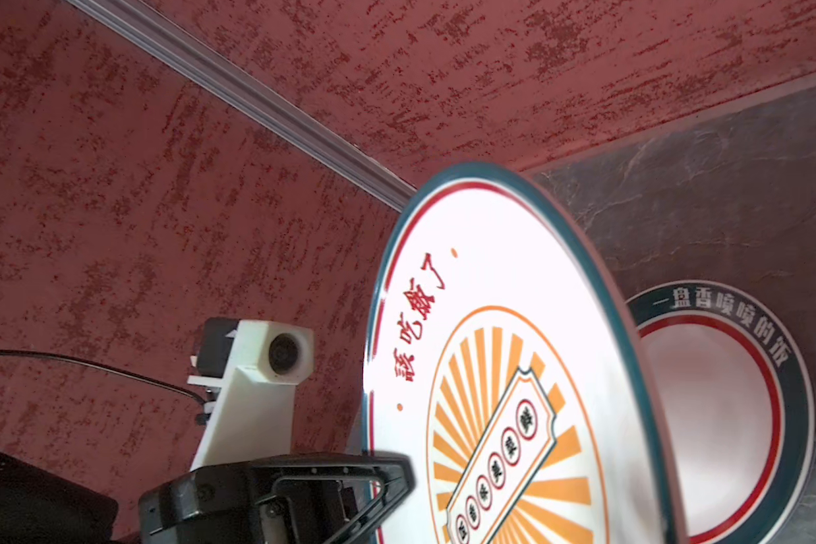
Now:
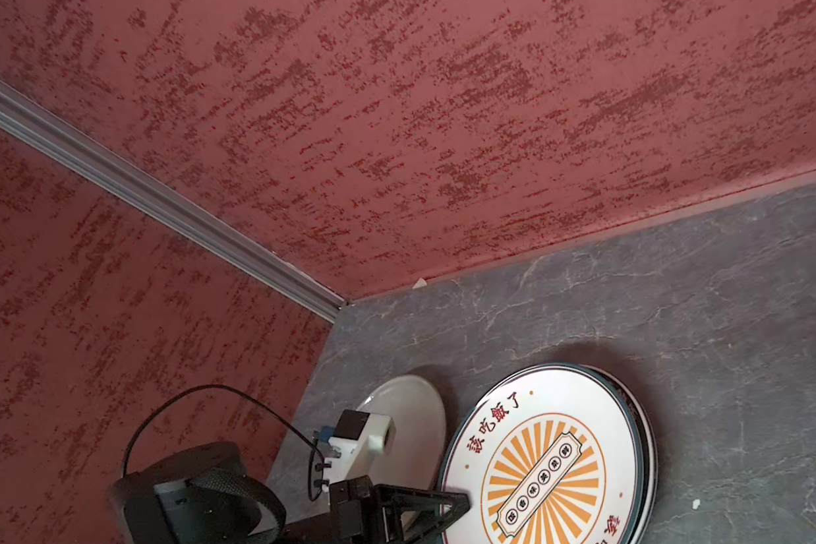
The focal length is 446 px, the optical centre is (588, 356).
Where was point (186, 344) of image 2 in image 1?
[282, 246]
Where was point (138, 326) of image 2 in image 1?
[236, 227]
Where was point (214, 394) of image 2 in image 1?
[313, 298]
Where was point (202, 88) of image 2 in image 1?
out of view
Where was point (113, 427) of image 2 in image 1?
hidden
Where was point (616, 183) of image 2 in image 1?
[768, 23]
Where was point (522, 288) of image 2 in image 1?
[627, 181]
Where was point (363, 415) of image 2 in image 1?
moved
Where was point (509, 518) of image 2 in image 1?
moved
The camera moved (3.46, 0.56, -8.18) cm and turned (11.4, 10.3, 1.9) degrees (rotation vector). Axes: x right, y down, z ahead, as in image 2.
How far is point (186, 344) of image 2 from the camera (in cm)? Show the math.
Match in image 1: (282, 246)
Lens distortion: small
With the camera's turn undone = (282, 246) rotated by (-11.4, -10.3, -1.9) degrees = (155, 340)
Shift in x = 155 - 186 = -31 px
Pixels from centre = 155 - 588 = -433 px
Depth = (focal length * move right - pixels from centre * move ahead) / shift = (446 * 3.46 - (-433) * (-8.18)) / (-31) = (1543.16 - 3541.94) / (-31) = -1998.78 / (-31) = 64.5 cm
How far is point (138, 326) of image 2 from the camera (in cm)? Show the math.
Match in image 1: (236, 227)
Lens distortion: small, but non-square pixels can throw off triangulation
Estimated depth: about 60.3 cm
